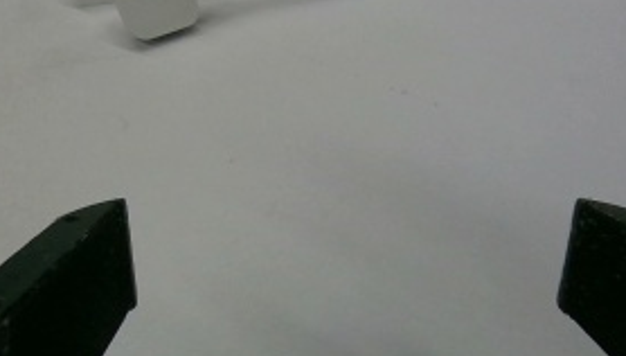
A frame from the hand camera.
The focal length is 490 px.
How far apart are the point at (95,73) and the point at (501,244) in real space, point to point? 18.9 cm
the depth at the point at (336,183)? 17.7 cm
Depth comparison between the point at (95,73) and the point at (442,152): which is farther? The point at (95,73)
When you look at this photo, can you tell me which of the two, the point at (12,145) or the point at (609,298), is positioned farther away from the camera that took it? The point at (12,145)
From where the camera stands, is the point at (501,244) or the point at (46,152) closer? The point at (501,244)
